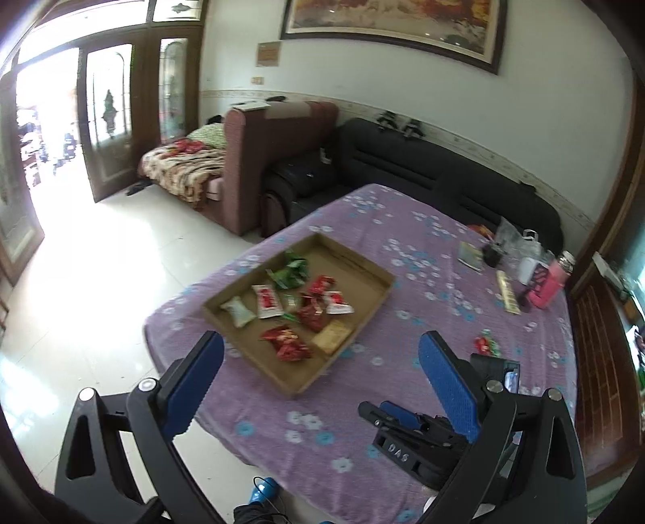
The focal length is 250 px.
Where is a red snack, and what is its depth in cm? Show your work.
Location: (292, 350)
Edges: (276, 354), (297, 335)
Size in the image = sqrt((297 - 276)**2 + (354 - 335)**2) = 28 px
Actual size ~ 4.0 cm
Depth = focal length * actual size / size in the image = 250 * 4.0 / 28 = 35.7 cm
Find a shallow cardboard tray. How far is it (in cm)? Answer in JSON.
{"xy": [363, 282], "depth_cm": 49.1}
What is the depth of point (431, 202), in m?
1.451
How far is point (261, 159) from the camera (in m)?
1.398
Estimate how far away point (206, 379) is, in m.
0.092
